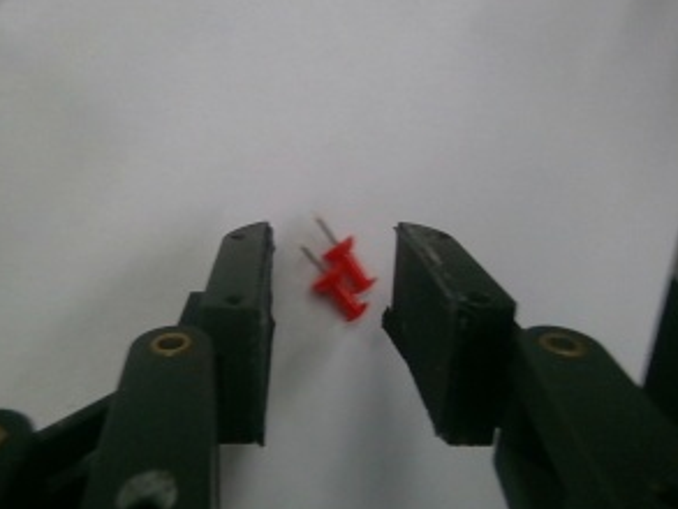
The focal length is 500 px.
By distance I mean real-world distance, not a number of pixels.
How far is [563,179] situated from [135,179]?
123 mm

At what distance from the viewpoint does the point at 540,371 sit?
0.07m

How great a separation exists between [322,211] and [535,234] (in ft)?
0.21

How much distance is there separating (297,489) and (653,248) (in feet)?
0.42

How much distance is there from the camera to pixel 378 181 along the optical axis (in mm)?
138

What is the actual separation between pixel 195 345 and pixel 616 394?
0.179ft

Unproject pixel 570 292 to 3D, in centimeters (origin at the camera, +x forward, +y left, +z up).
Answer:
(14.9, -6.4, -1.1)

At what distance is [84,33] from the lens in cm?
12.3

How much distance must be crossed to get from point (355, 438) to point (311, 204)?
58 millimetres

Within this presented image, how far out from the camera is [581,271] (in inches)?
5.97

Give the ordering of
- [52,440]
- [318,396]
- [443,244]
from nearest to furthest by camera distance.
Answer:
[52,440], [443,244], [318,396]

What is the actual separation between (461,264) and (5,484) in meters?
0.07

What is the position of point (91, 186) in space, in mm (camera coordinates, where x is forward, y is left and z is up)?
(113, 59, 16)

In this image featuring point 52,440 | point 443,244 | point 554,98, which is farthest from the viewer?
point 554,98

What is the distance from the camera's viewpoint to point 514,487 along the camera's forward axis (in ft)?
0.24

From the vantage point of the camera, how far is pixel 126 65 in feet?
0.41

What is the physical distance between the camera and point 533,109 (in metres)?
0.16

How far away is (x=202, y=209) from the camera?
0.395ft

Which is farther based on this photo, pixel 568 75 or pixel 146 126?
pixel 568 75

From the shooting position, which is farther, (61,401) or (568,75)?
(568,75)

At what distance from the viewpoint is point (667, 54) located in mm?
186

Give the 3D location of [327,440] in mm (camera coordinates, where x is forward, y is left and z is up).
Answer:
(116, 3, -43)
